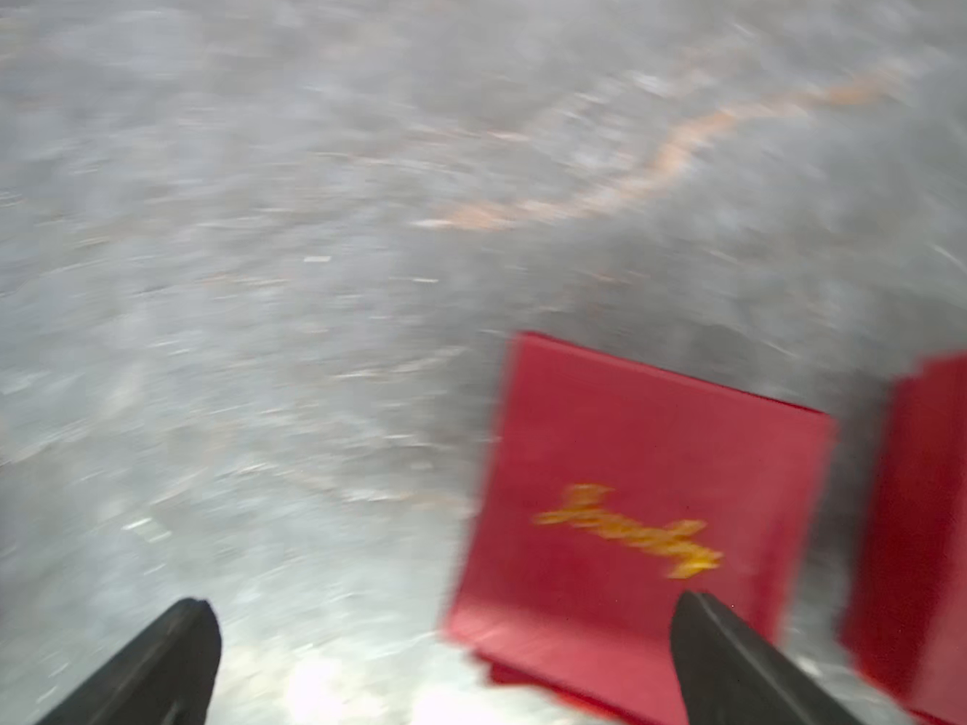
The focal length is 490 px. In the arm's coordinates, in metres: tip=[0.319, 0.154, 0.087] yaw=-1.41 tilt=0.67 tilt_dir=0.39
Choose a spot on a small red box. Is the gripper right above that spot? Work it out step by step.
Small red box: at (654, 478)
Where the gripper would land: (473, 565)
Offset right in the picture: about 0.049 m
Offset up in the picture: about 0.023 m
Picture right, in the arm's axes = (cos(yaw), sin(yaw)) = (cos(-1.41), sin(-1.41)) = (0.160, -0.987)
Picture up, in the arm's axes = (-sin(yaw), cos(yaw)) = (0.987, 0.160)
Move = offset right * picture right + offset up * picture up = 0.049 * (0.160, -0.987) + 0.023 * (0.987, 0.160) = (0.031, -0.045) m
Goal = tip + move = (0.319, 0.154) + (0.031, -0.045) = (0.350, 0.109) m
Length of the move = sqrt(0.031^2 + (-0.045)^2) = 0.055 m
Lined up (within 0.02 m)? 0.055 >= 0.02, so no
